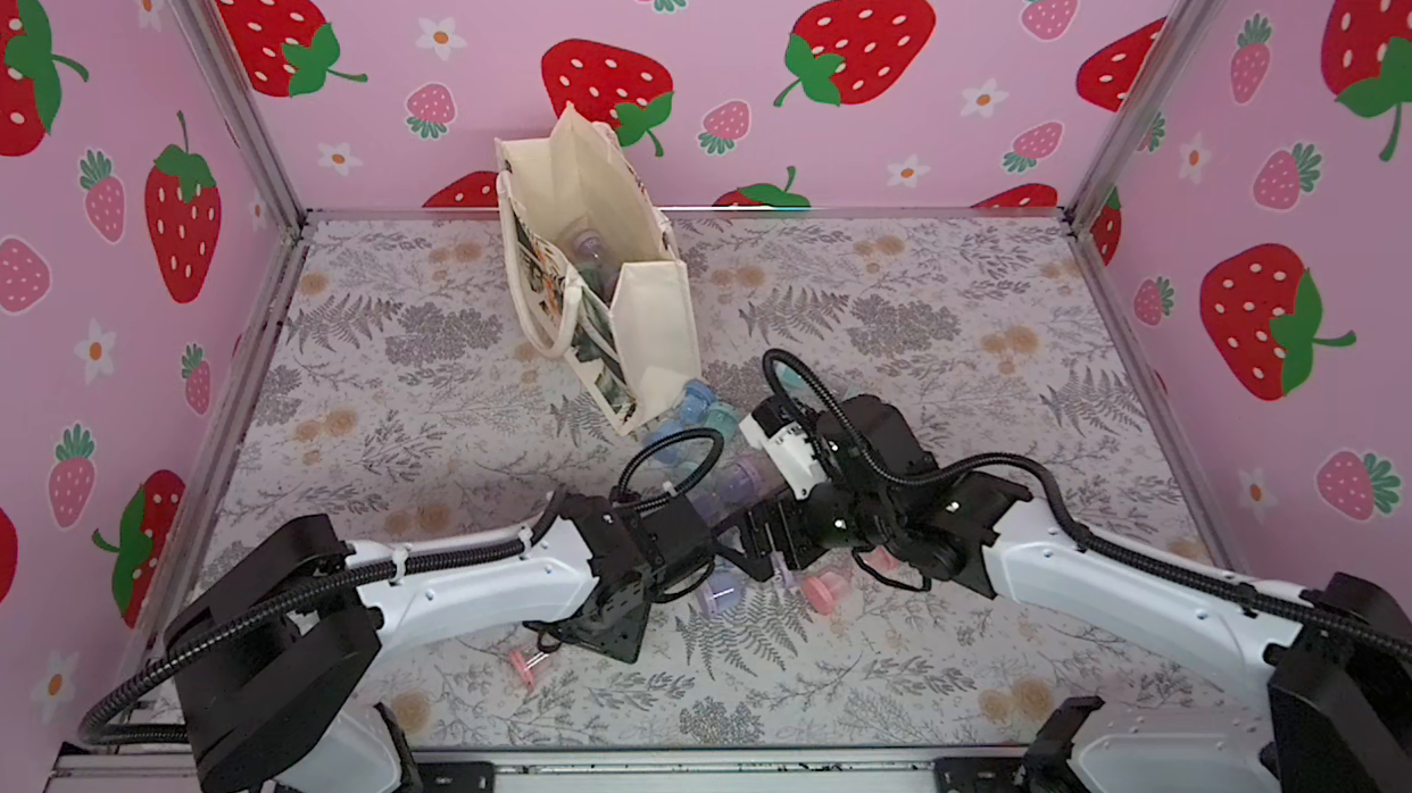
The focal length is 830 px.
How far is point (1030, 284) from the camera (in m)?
1.159
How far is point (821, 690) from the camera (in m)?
0.822
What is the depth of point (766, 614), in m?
0.870
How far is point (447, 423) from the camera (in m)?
1.016
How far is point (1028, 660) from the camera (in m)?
0.839
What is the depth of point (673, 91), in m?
1.120
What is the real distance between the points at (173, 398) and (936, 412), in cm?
92.4
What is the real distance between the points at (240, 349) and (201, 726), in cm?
78.4
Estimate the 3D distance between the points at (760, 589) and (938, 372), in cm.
38.0
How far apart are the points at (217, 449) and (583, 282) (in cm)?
55.6
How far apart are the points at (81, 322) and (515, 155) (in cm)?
47.4
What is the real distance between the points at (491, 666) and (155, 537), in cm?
42.2
